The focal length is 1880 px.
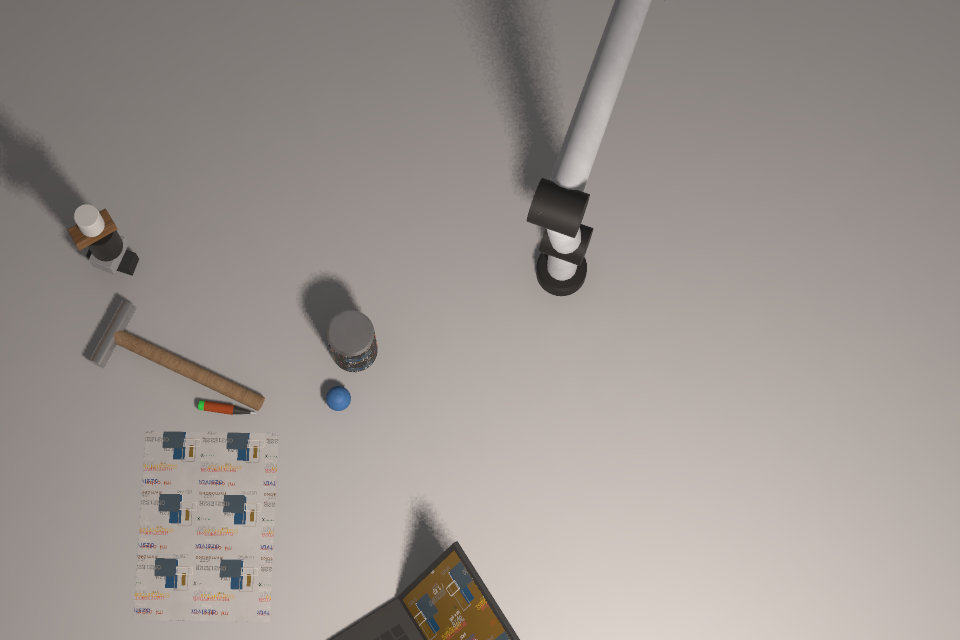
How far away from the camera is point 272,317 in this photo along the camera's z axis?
9.951ft

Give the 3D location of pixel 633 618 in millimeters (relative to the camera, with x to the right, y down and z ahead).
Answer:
(237, 461, 2906)

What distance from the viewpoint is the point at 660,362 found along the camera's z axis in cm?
301.6

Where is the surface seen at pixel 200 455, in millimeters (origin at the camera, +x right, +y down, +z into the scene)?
(-441, 214, 2971)

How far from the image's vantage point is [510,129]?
10.243 feet

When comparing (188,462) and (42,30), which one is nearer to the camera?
(188,462)

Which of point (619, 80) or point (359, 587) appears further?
point (359, 587)

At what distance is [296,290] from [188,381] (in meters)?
0.227

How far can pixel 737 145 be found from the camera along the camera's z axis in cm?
311.6

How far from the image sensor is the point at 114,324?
9.847ft

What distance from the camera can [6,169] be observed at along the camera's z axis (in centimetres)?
309.9

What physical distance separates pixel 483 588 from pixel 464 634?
10.8 centimetres

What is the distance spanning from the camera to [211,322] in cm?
303.0

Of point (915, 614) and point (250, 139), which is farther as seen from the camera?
point (250, 139)

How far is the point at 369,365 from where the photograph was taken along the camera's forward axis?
300.1cm

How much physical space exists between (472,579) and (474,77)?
0.883m

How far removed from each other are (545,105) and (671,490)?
67.7 centimetres
